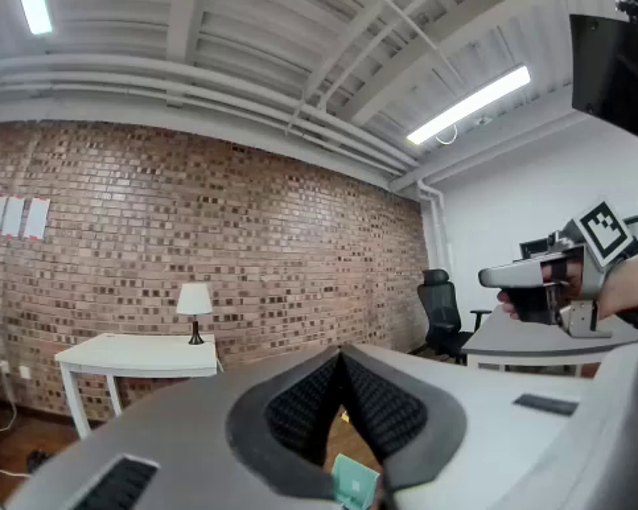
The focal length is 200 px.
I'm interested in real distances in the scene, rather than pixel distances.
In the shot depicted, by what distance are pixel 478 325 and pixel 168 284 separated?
255.8 centimetres

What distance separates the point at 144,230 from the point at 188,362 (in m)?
0.964

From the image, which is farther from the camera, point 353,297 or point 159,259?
point 353,297

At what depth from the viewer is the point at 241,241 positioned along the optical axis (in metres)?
1.466

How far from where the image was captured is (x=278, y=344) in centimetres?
148.4

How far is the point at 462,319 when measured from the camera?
2.202 m

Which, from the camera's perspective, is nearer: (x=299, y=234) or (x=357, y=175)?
(x=299, y=234)

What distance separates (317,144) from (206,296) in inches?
71.88

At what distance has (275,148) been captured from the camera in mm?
1714

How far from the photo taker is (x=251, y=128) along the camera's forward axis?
1.609 meters

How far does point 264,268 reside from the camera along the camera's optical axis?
1533mm

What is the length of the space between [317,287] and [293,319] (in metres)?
0.346

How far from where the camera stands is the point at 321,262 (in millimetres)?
1806

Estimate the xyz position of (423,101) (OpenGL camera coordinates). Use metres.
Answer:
(1.052, 1.565, -1.556)

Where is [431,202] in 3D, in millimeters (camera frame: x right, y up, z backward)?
(1557, 720, -2481)

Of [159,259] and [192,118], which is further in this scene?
[192,118]

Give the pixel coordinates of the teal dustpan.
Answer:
(354,484)

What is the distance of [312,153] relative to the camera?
6.328 ft
